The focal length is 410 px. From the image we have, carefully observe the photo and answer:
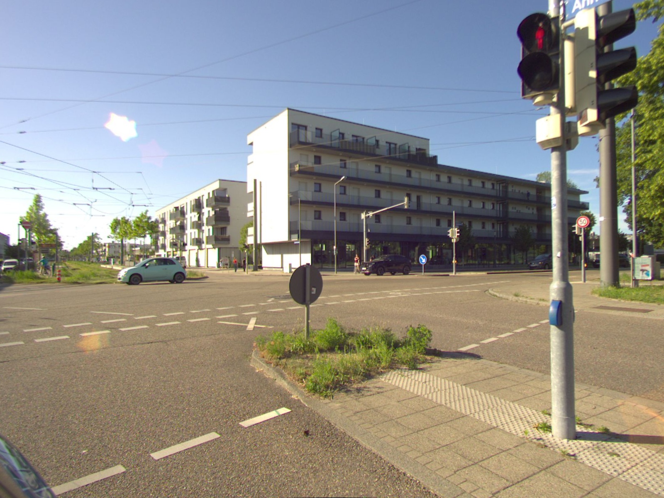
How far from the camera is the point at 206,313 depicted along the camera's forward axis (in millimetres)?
10123

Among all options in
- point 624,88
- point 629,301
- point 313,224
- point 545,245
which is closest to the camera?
point 624,88

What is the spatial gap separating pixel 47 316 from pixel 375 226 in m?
40.0

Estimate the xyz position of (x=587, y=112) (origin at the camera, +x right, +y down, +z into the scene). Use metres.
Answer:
(1.78, -0.92, 2.85)

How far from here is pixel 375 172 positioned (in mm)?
48083

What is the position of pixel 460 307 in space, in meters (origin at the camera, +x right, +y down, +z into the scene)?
(3.37, 1.48, 10.82)

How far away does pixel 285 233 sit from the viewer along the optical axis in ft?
140

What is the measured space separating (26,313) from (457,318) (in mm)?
10233

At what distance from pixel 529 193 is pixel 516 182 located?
377 cm

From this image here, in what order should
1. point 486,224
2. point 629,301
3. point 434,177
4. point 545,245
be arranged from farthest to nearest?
point 545,245
point 486,224
point 434,177
point 629,301

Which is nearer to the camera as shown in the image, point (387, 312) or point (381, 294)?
point (387, 312)

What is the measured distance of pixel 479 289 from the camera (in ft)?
59.1

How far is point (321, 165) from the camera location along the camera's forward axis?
44147 millimetres

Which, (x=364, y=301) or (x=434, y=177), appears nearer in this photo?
(x=364, y=301)

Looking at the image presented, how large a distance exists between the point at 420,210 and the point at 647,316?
135ft

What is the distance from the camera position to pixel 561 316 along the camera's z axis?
8664 millimetres

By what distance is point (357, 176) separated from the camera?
47.1 metres

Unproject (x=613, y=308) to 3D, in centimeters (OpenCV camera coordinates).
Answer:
(689, 140, 1006)

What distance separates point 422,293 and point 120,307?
978cm

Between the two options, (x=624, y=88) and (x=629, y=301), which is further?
(x=629, y=301)

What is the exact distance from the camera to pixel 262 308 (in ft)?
35.5

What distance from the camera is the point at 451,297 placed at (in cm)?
1355

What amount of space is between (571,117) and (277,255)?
1834 inches
